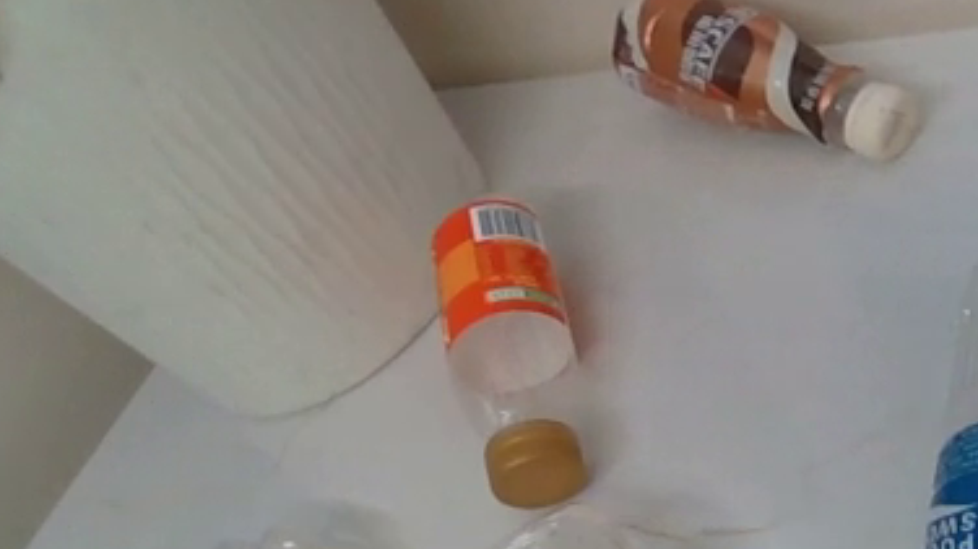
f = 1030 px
**Which way, left or right in the camera's view, would the brown-label bottle @ (755, 63) move if kicked on the side turned away from the orange-label bottle @ (498, 300)?**
Left

**If the robot finishes with the orange-label bottle @ (498, 300) and moves on to the brown-label bottle @ (755, 63), is its sideways motion in the image to the left or right?**
Right

